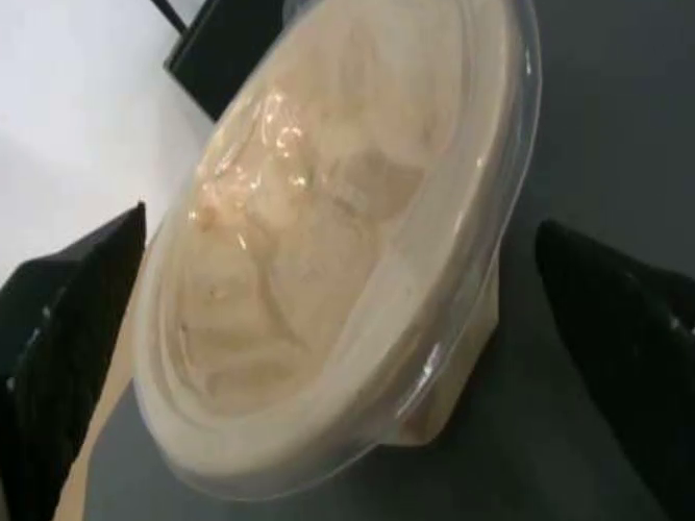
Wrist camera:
The surface at 211,295 or the surface at 591,167: which one is farther away from the camera? Return JSON.

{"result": "surface at 211,295"}

So which is further, the surface at 521,251 or the surface at 138,168? Return JSON.

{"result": "surface at 138,168"}

Give the depth of the surface at 252,353 relative to the camera. Use mm. Return JSON.

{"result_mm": 187}

From the surface at 138,168, how far is the surface at 252,353? Use mm. Return JSON.

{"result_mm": 511}

Pick the nearer of the surface at 90,72 and the surface at 271,90. Return JSON.

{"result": "surface at 271,90"}

Measure how far the surface at 90,72 and the surface at 271,90 are from each other. Use mm. Return JSON.

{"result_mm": 451}

